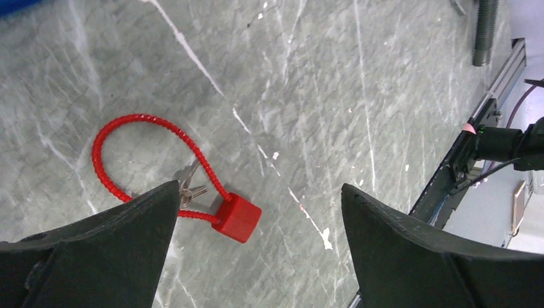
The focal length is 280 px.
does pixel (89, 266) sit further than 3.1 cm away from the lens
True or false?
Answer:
True
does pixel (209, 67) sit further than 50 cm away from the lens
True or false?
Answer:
False
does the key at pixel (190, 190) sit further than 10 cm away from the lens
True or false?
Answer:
True
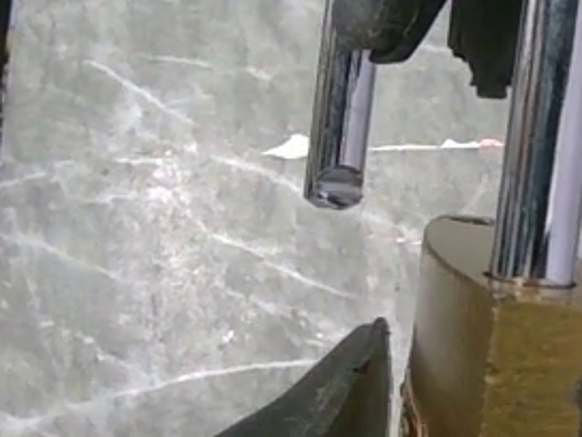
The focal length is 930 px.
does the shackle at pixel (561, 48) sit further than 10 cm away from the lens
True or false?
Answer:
False
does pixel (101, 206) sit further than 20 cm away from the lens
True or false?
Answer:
True
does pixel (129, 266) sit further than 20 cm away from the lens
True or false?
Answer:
True
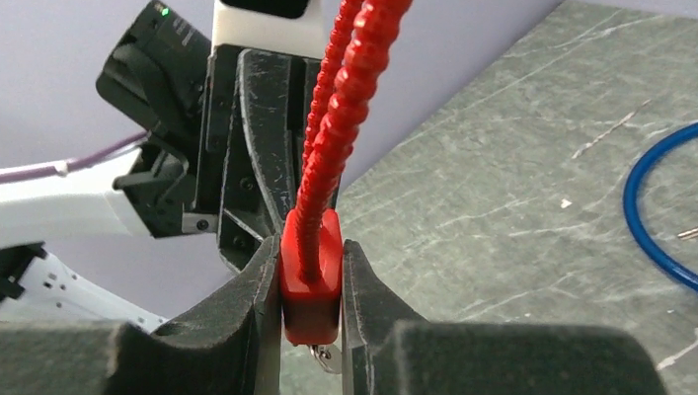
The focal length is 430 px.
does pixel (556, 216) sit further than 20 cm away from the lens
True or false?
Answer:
True
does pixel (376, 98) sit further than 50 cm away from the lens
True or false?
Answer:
True
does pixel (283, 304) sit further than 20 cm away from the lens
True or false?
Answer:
False
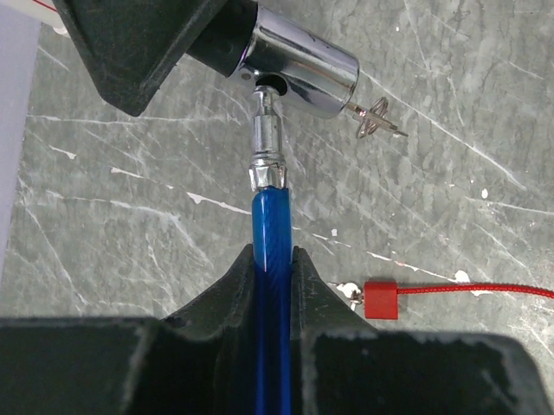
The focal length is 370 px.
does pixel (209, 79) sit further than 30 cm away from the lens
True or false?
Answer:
True
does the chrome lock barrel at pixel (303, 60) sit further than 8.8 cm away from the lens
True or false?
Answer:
True
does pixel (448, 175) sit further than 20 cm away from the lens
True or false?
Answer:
True
